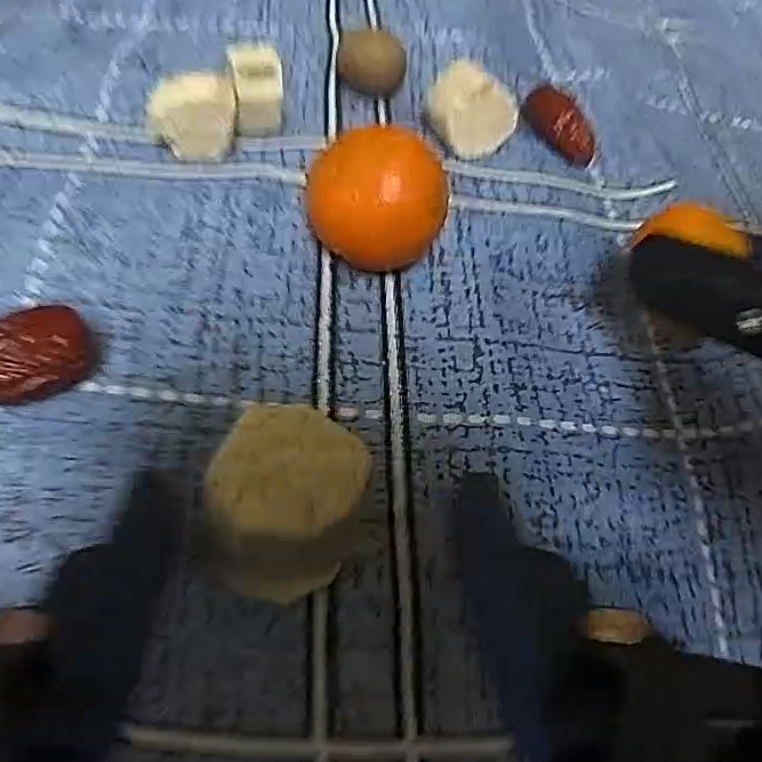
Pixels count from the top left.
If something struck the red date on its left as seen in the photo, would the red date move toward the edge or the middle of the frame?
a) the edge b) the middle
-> b)
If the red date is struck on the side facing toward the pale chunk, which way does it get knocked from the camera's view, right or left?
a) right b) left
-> b)
